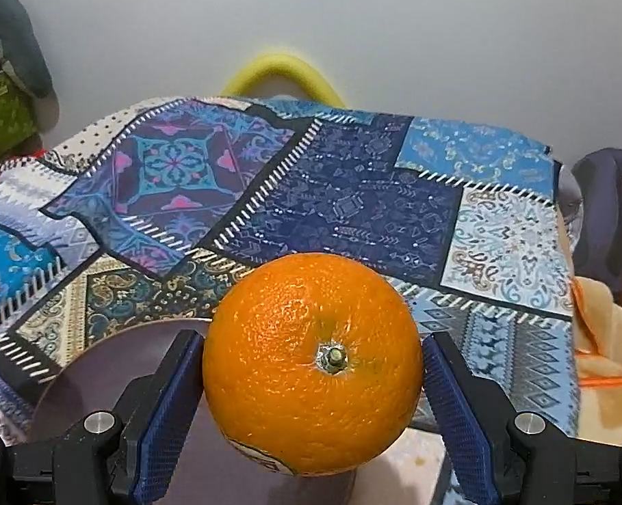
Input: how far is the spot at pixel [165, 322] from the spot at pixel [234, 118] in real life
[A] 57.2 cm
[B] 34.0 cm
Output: B
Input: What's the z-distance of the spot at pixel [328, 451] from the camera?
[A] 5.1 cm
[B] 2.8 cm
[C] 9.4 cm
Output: C
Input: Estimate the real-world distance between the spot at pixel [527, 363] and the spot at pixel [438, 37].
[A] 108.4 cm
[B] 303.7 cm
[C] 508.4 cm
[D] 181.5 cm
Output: A
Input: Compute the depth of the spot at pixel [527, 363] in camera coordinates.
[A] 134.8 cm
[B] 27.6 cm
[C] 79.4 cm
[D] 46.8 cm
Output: B
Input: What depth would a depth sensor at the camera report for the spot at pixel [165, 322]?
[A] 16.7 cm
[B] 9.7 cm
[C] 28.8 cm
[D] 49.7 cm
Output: C
